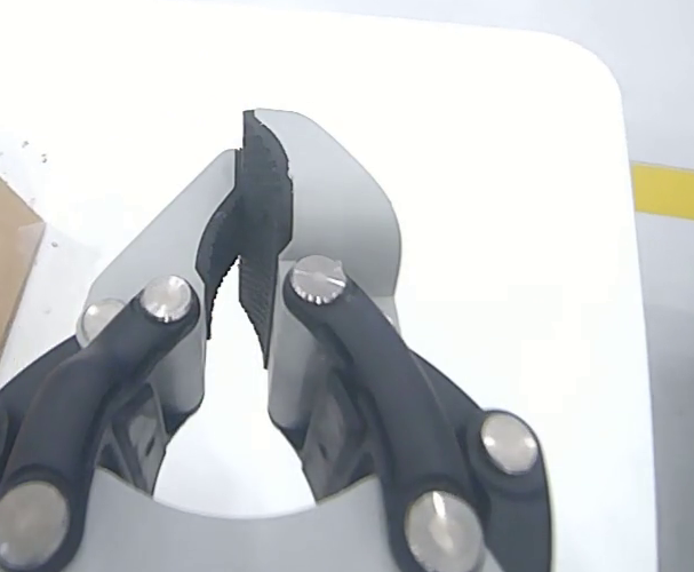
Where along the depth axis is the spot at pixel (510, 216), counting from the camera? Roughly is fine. The spot at pixel (510, 216) sits about 13 inches away.
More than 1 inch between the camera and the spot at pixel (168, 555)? Yes.
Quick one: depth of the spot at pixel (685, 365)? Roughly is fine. The depth is 37 inches.
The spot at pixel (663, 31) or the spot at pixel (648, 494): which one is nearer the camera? The spot at pixel (648, 494), I think.
